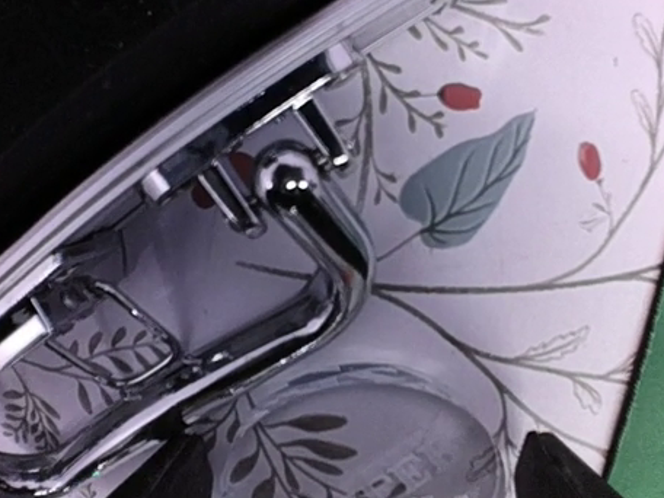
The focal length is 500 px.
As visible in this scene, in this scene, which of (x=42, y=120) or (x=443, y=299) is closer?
(x=42, y=120)

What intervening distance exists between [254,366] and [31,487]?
6.5cm

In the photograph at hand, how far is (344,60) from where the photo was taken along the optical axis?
6.0 centimetres

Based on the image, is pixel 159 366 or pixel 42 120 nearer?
pixel 42 120

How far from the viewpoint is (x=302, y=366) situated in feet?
0.320

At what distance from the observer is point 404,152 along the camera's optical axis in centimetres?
9.1

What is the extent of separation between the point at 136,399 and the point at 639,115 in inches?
4.81

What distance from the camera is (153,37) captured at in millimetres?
51

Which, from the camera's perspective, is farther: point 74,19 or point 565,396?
point 565,396

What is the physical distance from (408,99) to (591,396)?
7.8cm

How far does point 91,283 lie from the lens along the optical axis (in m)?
0.079

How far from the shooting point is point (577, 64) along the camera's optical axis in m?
0.088

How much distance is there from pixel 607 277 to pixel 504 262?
25 millimetres

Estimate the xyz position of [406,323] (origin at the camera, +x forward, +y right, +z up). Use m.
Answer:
(0.096, 0.015, -0.015)

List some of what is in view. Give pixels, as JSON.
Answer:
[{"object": "clear round button disc", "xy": [366, 463]}]

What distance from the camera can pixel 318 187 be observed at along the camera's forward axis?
6.6 centimetres

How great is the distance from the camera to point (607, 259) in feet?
0.310

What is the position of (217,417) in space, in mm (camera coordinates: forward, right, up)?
(99, -24, -36)
